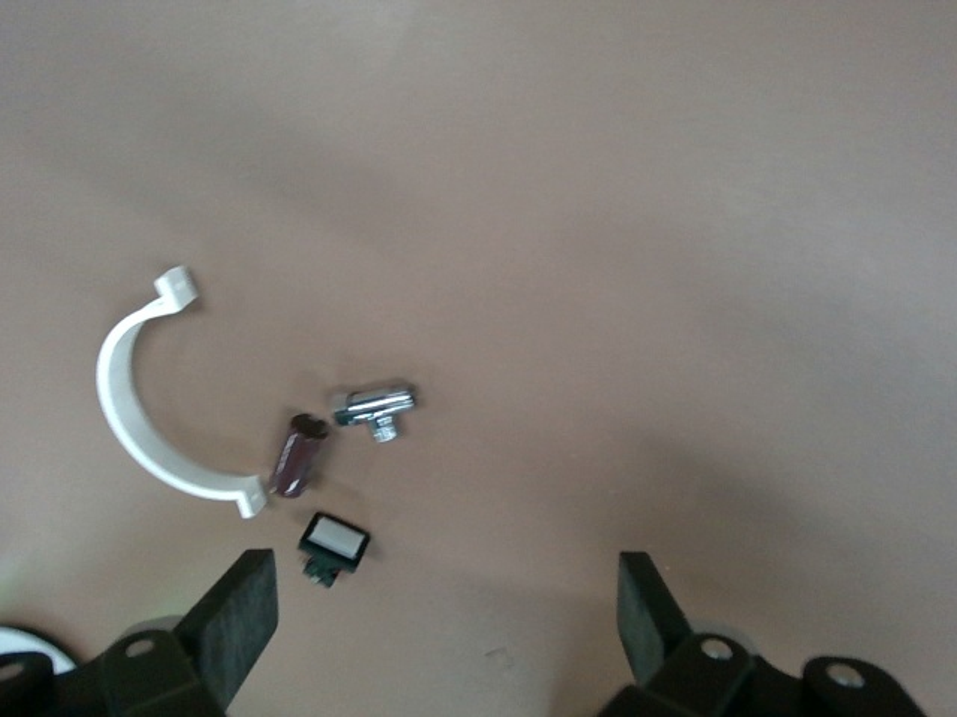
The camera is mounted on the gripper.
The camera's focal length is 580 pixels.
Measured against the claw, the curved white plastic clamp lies left.
